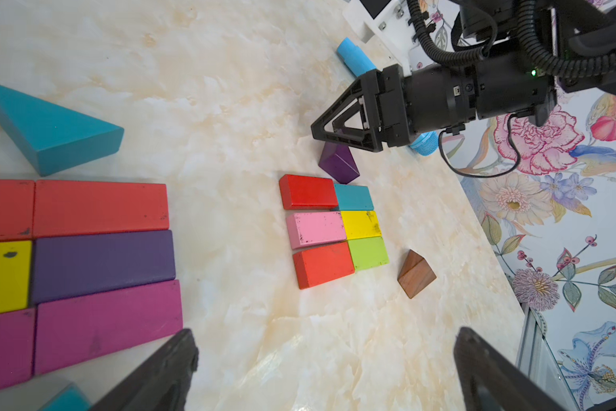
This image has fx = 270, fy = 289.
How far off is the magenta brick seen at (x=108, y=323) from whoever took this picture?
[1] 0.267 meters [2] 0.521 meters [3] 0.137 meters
[3] 0.137 meters
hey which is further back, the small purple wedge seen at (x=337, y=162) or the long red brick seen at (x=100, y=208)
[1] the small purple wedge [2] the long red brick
[1] the small purple wedge
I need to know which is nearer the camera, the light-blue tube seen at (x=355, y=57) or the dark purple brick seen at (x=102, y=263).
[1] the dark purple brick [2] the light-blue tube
[1] the dark purple brick
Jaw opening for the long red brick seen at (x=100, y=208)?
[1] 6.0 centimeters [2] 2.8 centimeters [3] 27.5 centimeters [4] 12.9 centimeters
[2] 2.8 centimeters
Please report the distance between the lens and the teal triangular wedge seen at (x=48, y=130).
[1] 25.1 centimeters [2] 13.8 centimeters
[2] 13.8 centimeters
